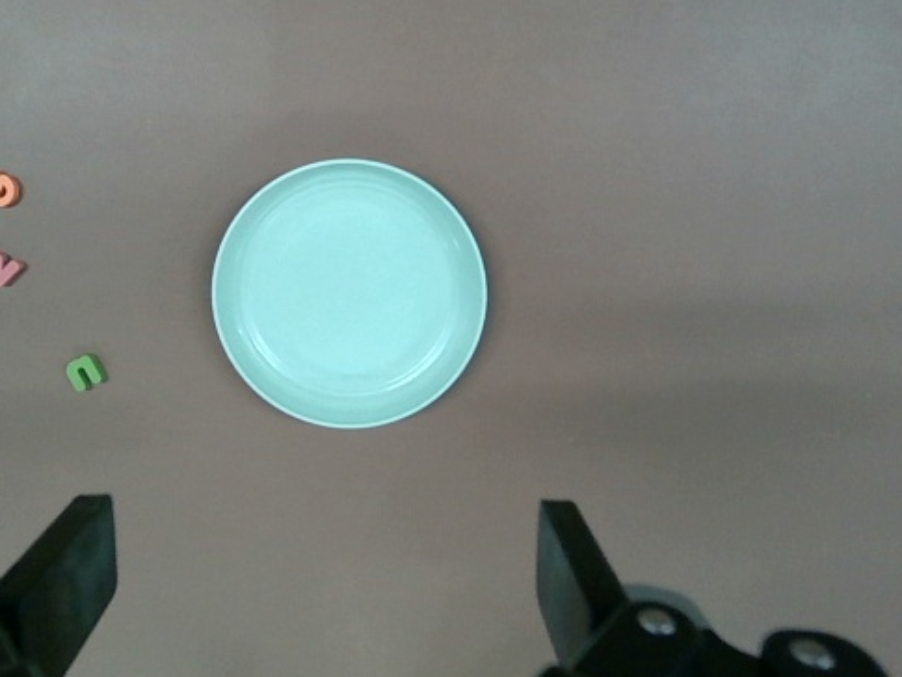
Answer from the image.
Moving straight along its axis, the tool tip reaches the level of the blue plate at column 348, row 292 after 0.377 metres.
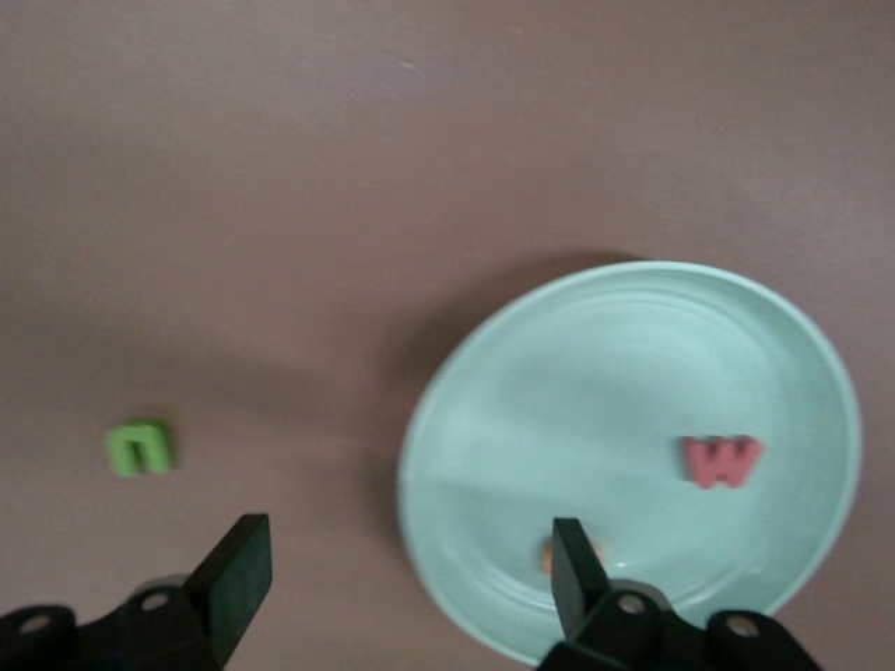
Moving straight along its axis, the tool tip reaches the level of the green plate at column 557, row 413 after 0.079 metres.
